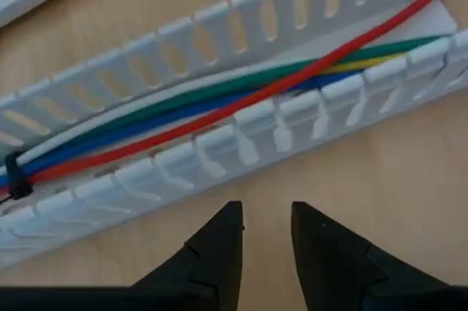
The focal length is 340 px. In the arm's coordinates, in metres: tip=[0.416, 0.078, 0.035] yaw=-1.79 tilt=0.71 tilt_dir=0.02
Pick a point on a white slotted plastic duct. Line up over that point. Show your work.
White slotted plastic duct: pixel (249, 133)
Where the gripper would land: (281, 229)
Offset right in the picture ≈ -0.005 m
Offset up in the picture ≈ 0.023 m
Picture right, in the arm's axes = (cos(yaw), sin(yaw)) = (cos(-1.79), sin(-1.79)) = (-0.217, -0.976)
Picture up, in the arm's axes = (-sin(yaw), cos(yaw)) = (0.976, -0.217)
Move = offset right * picture right + offset up * picture up = -0.005 * (-0.217, -0.976) + 0.023 * (0.976, -0.217) = (0.024, 0.000) m
New position = tip + move = (0.416, 0.078) + (0.024, 0.000) = (0.440, 0.078) m
Length of the move = sqrt(0.024^2 + 0.000^2) = 0.024 m
Lined up already (within 0.02 m)? 0.024 >= 0.02, so no
